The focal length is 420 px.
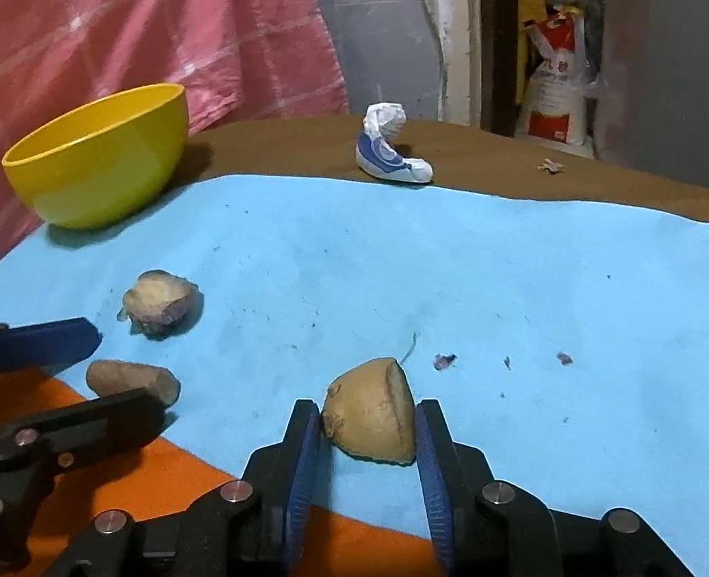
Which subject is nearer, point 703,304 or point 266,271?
point 703,304

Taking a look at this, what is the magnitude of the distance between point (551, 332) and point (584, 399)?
0.094 feet

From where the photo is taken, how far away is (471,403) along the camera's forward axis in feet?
0.41

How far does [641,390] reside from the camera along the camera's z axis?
10.6 centimetres

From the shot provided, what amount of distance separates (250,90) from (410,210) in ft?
1.20

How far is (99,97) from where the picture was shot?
11.64 inches

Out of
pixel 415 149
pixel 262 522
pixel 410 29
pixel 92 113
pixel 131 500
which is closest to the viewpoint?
pixel 262 522

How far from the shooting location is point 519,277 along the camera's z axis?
0.15 meters

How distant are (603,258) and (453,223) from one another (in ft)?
0.21

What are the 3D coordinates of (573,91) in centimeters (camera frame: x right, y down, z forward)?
(74.6, -68.1, 118.8)

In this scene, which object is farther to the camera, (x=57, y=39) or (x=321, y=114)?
(x=321, y=114)

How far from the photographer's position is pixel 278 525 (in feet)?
0.22

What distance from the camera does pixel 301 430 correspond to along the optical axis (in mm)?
100

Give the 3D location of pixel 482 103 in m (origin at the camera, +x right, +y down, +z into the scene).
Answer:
(0.209, -0.304, 0.623)

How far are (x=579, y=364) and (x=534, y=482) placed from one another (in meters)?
0.04

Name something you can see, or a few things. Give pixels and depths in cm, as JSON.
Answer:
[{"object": "blue mat", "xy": [570, 326], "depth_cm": 13.4}]

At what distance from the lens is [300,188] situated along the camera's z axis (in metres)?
0.21

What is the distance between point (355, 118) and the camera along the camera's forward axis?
0.27m
